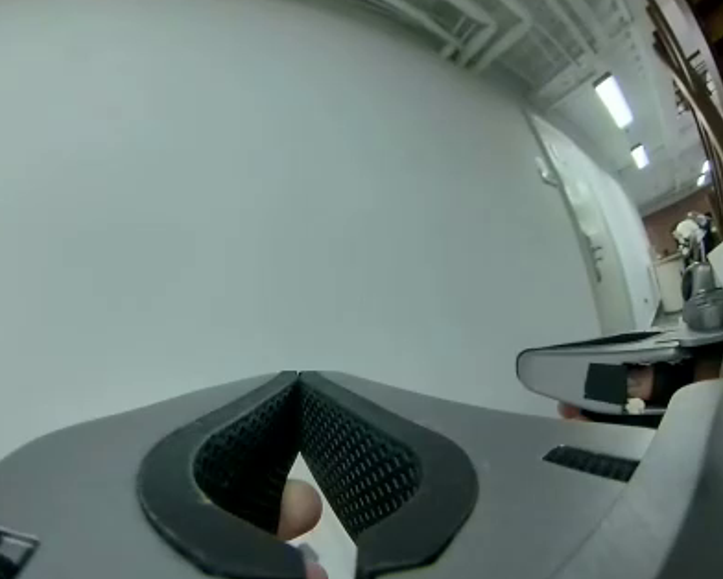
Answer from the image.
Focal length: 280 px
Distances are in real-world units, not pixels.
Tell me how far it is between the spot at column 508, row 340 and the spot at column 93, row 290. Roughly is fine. 1.06 meters or so.
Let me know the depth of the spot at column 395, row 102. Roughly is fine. 0.87 meters, roughly.
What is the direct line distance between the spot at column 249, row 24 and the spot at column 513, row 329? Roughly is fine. approx 1.33 meters
